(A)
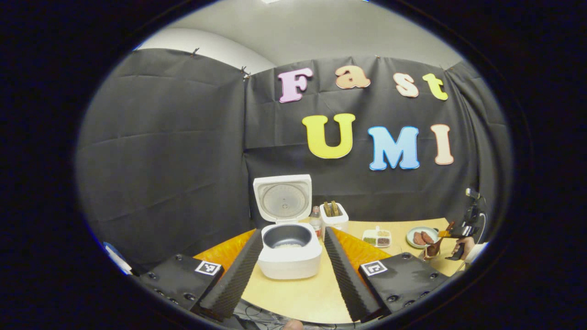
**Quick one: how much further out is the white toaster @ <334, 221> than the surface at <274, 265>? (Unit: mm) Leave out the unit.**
273

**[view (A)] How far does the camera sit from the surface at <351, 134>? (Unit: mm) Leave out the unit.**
891

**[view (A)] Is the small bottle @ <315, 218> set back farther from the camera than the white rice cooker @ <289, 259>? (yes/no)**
Yes

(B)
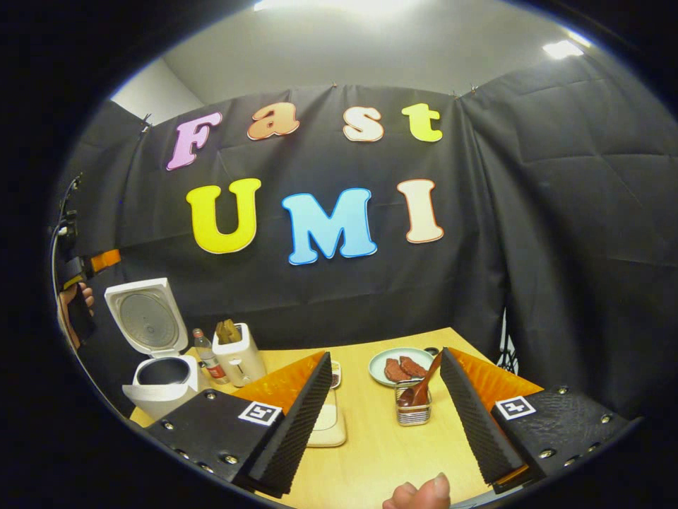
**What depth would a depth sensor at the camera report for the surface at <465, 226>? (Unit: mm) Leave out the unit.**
865

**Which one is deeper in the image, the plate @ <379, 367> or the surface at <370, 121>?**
surface at <370, 121>

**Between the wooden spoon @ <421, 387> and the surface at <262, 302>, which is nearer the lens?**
wooden spoon @ <421, 387>

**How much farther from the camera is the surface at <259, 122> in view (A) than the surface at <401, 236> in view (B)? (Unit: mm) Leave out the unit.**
291

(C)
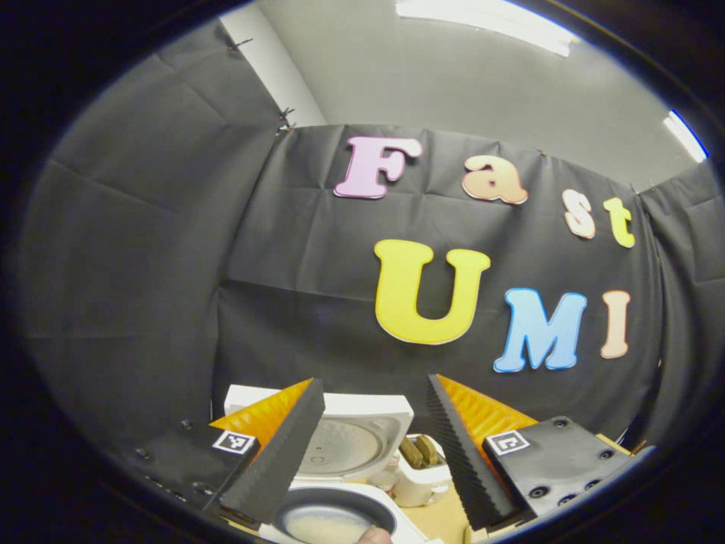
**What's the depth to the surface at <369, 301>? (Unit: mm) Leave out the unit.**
726

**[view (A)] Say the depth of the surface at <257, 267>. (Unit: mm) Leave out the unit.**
514

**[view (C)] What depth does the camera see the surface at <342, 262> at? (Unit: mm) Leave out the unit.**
777

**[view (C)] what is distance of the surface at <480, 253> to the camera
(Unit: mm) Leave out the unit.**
708

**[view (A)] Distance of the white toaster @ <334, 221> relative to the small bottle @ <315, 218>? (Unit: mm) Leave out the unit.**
119

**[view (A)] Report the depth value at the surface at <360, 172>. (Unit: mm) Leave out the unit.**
911

